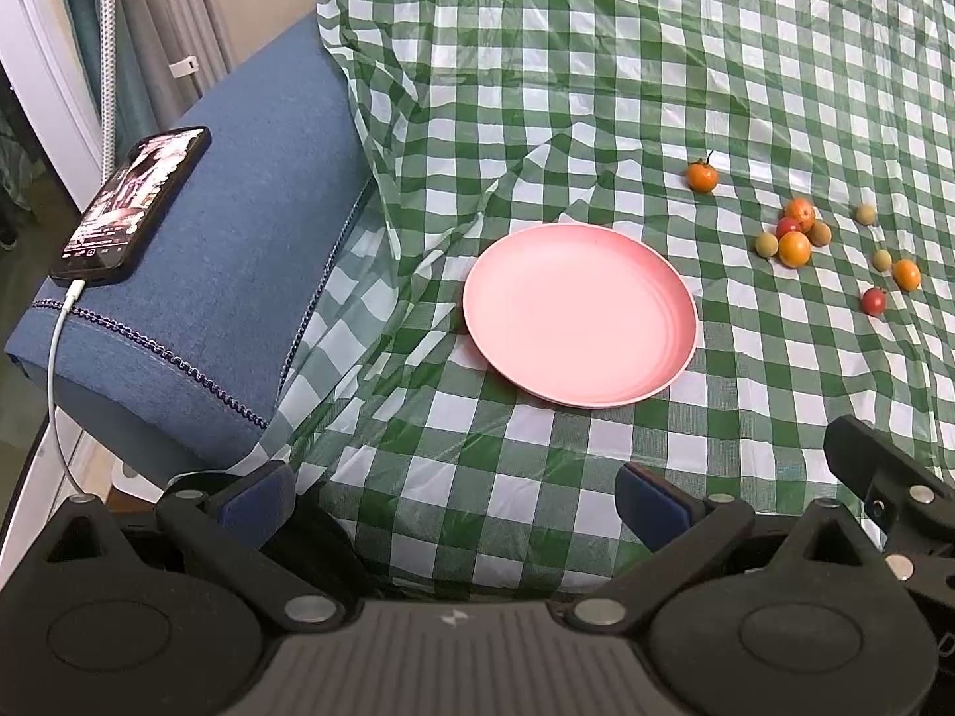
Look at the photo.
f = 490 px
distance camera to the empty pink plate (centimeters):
41
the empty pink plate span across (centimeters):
20
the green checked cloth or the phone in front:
phone
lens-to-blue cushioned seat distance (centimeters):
28
